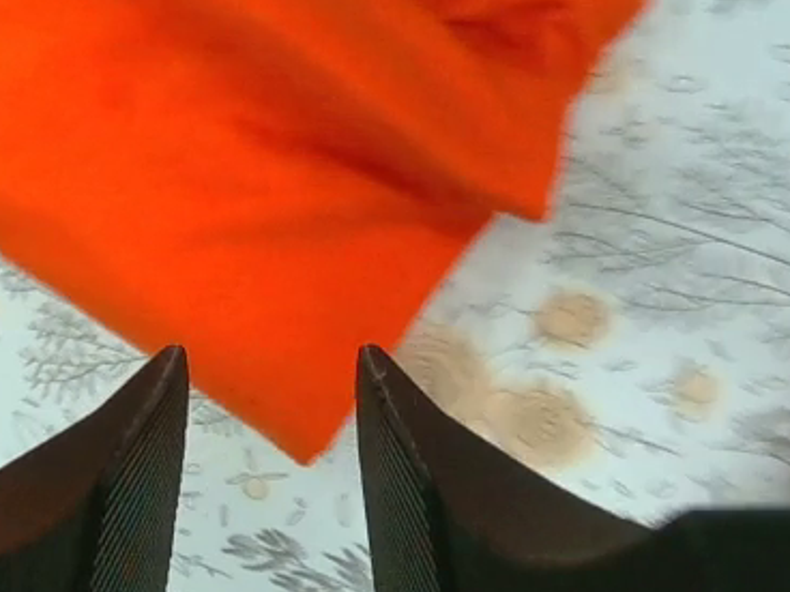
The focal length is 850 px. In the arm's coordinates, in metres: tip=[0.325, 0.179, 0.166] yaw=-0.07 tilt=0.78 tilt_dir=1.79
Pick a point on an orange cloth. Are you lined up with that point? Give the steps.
Orange cloth: at (237, 110)
Spot straight below the gripper: (379, 265)
Offset right in the image ≈ -0.046 m
Offset up in the image ≈ 0.048 m
Image right, in the arm's axes = (cos(yaw), sin(yaw)) = (cos(-0.07), sin(-0.07)) = (0.998, -0.070)
Image up, in the arm's axes = (-sin(yaw), cos(yaw)) = (0.070, 0.998)
Move = offset right × image right + offset up × image up = -0.046 × (0.998, -0.070) + 0.048 × (0.070, 0.998) = (-0.043, 0.051) m
Goal = tip + move = (0.325, 0.179) + (-0.043, 0.051) = (0.282, 0.230) m
Length of the move = √((-0.043)² + 0.051²) = 0.067 m
Lined up (within 0.02 m)? 0.067 ≥ 0.02, so no
